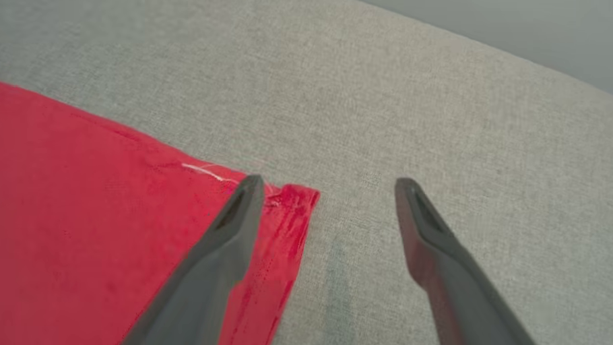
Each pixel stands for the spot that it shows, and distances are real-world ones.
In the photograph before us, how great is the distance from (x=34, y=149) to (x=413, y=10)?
0.445m

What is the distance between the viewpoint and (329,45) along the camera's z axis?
0.866ft

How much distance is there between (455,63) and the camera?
0.903 feet

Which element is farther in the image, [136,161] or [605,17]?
[605,17]

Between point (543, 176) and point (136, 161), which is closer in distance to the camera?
point (136, 161)

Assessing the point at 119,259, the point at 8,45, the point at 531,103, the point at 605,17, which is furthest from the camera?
the point at 605,17

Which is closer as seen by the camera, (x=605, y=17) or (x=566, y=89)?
(x=566, y=89)

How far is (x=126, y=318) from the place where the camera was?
18.3cm

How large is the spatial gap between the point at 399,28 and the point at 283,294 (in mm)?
236

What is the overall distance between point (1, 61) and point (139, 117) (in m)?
0.110

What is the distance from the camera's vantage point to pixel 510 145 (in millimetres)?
248

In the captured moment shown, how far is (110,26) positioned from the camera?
9.59 inches

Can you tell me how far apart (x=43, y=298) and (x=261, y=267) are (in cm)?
11.8

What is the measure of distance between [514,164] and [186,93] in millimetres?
243

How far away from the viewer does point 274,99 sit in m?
0.237

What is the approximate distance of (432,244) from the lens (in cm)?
8.1

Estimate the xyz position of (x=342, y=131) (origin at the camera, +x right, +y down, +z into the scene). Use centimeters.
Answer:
(2.6, -2.9, 23.4)

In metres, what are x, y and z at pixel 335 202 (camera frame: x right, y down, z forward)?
(0.019, 0.019, 0.215)

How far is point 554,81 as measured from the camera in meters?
0.288

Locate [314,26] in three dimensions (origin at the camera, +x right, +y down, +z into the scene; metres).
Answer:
(0.007, -0.122, 0.271)

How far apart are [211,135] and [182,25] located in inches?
3.94

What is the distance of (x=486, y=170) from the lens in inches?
9.33

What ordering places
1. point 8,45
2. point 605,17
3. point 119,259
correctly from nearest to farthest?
point 119,259 → point 8,45 → point 605,17
